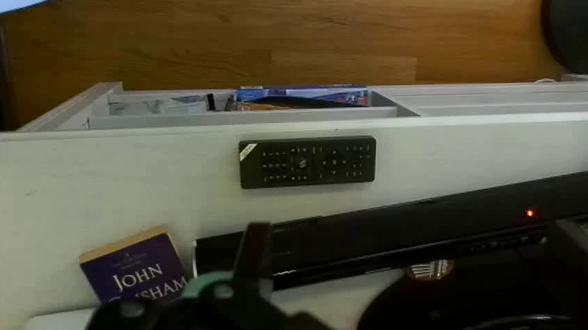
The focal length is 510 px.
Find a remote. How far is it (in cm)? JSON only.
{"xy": [306, 163], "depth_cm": 58.4}
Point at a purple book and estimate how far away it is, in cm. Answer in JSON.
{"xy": [135, 269], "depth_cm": 58.5}
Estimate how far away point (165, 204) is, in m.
0.593
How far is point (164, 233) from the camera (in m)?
0.579
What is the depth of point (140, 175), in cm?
57.7
